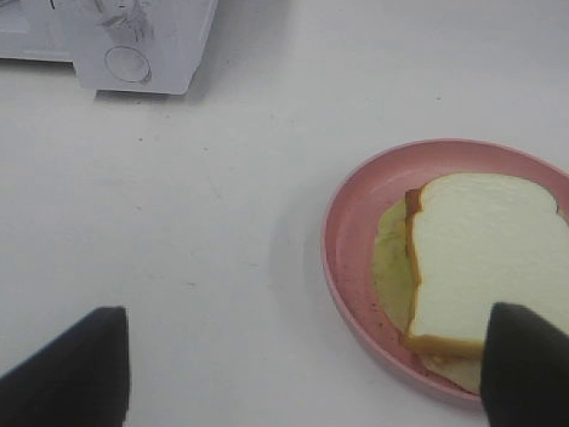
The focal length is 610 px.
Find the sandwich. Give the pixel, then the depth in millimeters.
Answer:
[489, 269], 367 millimeters

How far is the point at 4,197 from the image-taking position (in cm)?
47.5

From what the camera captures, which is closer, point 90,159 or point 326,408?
point 326,408

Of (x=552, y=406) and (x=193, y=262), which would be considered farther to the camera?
(x=193, y=262)

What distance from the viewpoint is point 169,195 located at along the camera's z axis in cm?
47.4

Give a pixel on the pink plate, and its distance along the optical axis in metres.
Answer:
[356, 209], 0.446 metres

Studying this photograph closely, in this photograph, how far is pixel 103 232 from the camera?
45.3cm

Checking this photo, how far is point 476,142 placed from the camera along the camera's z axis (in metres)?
0.462

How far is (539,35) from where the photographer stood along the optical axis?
1.999ft

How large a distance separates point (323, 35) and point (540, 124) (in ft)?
0.749

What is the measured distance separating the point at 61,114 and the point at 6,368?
235 mm

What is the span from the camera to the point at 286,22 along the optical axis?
2.052ft

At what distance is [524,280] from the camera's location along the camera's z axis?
361mm

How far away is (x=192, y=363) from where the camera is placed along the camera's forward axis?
38.6 cm

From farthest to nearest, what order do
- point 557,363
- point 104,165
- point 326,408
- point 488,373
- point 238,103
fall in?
1. point 238,103
2. point 104,165
3. point 326,408
4. point 488,373
5. point 557,363

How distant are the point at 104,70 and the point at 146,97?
4.7cm

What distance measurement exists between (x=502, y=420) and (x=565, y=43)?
1.925ft

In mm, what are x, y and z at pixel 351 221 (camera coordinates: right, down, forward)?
(49, 6, 440)

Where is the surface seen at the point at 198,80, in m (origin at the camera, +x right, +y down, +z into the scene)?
(-0.080, -0.124, 0.564)
